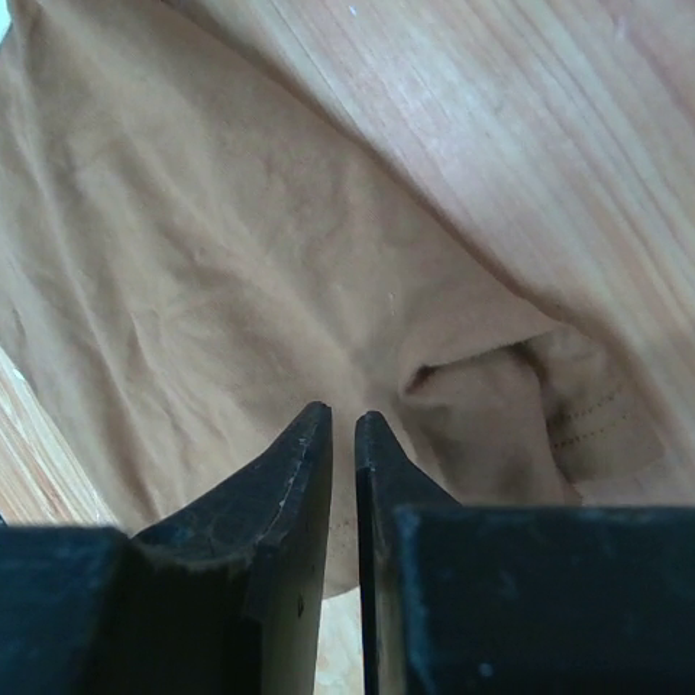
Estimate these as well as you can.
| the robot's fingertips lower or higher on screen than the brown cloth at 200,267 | lower |
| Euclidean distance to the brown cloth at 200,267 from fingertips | 64 millimeters |
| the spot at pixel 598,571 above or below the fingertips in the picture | below |
